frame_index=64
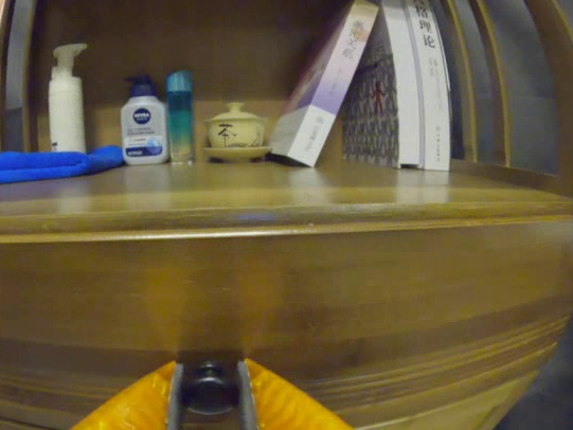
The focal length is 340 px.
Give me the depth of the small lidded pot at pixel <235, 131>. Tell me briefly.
Depth: 0.39 metres.
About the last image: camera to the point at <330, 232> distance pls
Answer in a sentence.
I'd estimate 0.13 metres.
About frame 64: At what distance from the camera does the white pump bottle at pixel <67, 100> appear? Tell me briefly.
0.33 metres or so.
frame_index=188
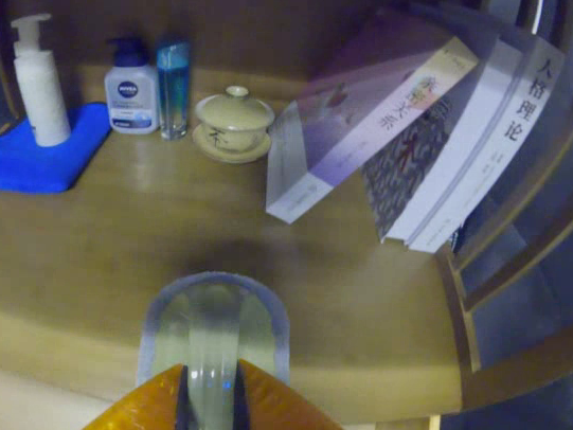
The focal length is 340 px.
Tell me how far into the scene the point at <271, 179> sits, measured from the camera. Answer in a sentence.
The camera is 0.33 metres from the point at <271, 179>.
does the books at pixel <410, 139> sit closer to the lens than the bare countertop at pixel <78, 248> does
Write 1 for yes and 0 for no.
0
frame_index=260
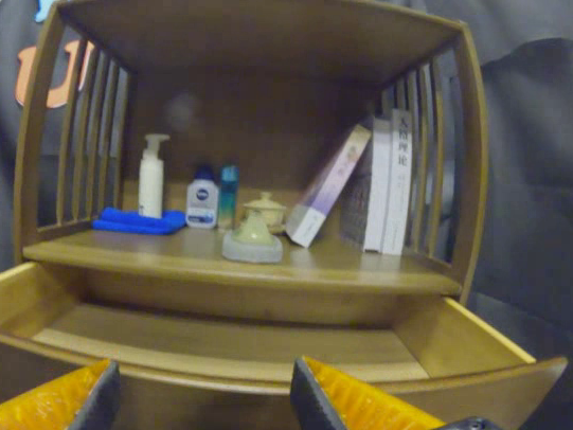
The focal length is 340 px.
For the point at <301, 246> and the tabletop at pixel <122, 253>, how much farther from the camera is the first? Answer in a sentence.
It's 0.18 metres farther away.
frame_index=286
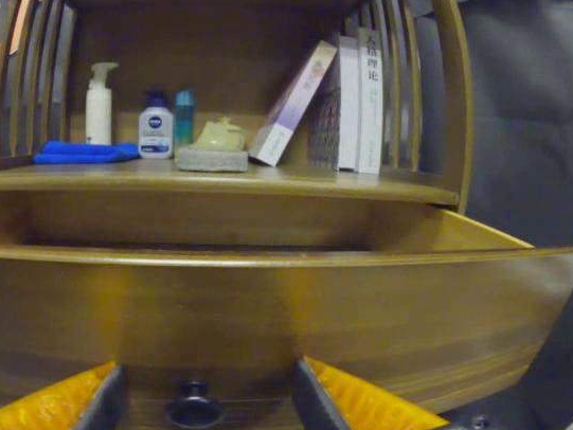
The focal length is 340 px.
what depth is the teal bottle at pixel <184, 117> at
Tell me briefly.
Close to 0.56 metres.
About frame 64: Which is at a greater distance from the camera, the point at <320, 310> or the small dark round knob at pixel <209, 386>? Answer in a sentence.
The farther one is the point at <320, 310>.
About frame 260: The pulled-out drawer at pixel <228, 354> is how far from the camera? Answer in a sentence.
I'd estimate 0.37 metres.
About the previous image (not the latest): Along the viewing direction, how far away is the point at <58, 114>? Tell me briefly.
Around 0.86 metres.
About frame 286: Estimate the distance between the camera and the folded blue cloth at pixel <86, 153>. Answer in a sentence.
That's 0.43 metres.
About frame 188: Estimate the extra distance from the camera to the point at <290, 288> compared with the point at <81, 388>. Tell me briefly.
Just about 0.10 metres.
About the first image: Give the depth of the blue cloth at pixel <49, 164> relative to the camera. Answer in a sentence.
The depth is 0.29 metres.
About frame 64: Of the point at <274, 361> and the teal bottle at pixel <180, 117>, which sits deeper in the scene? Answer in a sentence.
I'd go with the teal bottle at pixel <180, 117>.
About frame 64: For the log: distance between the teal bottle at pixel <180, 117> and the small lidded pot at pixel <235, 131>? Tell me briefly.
0.09 metres or so.
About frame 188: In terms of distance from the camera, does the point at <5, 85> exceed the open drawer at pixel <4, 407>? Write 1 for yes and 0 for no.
1
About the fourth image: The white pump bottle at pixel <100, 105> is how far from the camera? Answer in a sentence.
Its depth is about 0.48 metres.
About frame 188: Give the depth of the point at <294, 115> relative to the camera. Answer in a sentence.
It's about 0.35 metres away.
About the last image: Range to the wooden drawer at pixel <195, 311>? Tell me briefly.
Roughly 0.13 metres from the viewpoint.
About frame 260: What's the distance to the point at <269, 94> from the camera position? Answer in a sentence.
It's 0.67 metres away.
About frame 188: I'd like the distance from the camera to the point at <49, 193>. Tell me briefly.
Close to 0.28 metres.
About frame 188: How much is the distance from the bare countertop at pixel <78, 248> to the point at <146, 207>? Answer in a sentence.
It's about 0.08 metres.
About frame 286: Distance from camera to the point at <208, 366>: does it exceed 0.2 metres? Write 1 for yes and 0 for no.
0
